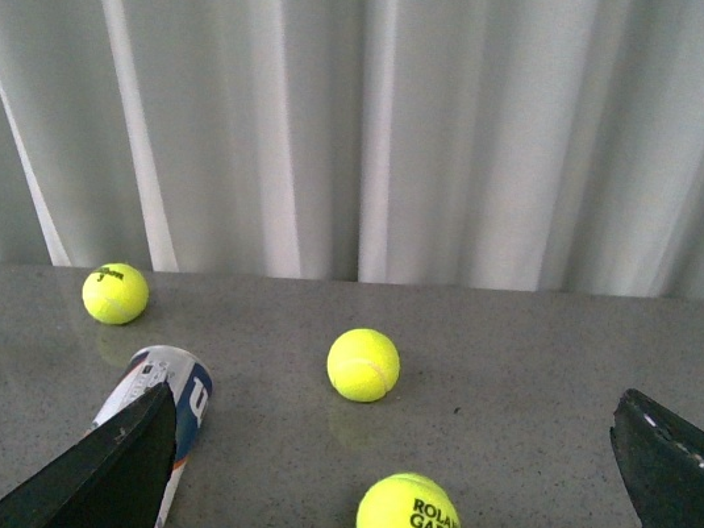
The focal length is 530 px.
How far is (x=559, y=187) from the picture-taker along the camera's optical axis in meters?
0.61

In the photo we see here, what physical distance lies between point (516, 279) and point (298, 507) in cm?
42.2

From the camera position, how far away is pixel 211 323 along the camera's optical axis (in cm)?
60.9

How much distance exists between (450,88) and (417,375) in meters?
0.31

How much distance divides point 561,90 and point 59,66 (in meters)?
0.56

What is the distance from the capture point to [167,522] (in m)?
0.38

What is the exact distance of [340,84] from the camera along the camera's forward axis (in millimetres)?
596

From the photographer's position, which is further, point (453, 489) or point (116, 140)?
point (116, 140)

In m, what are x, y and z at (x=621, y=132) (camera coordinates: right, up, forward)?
(0.311, 0.152, 0.612)

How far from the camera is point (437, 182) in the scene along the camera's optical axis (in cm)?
63.9

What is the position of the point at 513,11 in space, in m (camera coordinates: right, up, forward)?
(0.164, 0.256, 0.539)

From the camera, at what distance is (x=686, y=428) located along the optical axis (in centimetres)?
8.5

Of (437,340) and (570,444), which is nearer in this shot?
(570,444)

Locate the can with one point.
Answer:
[179,408]

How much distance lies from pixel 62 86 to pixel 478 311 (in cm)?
56.4

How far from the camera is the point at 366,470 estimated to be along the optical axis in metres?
0.42

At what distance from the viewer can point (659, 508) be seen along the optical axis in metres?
0.09

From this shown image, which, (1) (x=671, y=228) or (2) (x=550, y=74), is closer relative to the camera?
(2) (x=550, y=74)
